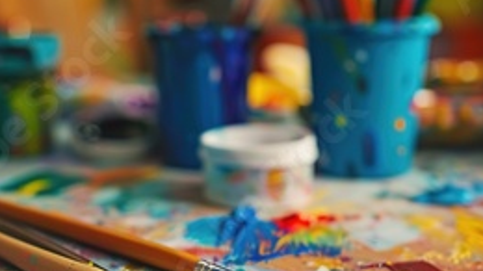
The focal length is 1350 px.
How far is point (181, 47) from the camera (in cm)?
77.5
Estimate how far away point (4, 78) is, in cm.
82.1
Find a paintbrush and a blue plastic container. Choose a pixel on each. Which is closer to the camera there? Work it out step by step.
Paintbrush: at (134, 249), depth ≈ 62.5 cm
Blue plastic container: at (366, 93), depth ≈ 76.1 cm
Depths: 62.5 < 76.1
Answer: paintbrush
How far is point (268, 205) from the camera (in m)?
0.706
